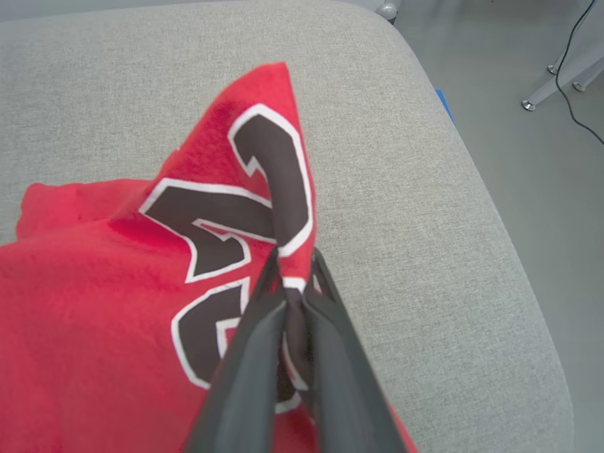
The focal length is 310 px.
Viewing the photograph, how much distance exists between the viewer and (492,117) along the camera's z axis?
3.358 feet

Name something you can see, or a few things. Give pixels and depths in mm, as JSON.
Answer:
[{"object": "garment", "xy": [89, 302], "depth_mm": 157}]

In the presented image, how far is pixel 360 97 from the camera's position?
283 millimetres

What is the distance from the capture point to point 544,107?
1.079m

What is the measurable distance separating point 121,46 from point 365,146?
0.235 m

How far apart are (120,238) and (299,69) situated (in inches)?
8.48

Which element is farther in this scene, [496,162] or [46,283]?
[496,162]

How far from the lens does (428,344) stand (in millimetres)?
207

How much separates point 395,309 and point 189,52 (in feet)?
0.899

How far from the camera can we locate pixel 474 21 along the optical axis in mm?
1259

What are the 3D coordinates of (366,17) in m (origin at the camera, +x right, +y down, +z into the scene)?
(0.074, -0.239, 0.351)

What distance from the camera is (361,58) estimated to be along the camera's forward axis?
0.310 m

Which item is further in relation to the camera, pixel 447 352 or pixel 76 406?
pixel 447 352

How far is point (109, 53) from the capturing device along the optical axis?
0.256 metres

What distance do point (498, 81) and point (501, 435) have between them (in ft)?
4.109

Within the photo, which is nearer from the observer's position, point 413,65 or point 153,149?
point 153,149

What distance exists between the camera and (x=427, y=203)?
0.249 m

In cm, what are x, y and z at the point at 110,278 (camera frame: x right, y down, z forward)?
(-10.4, 2.8, 16.0)
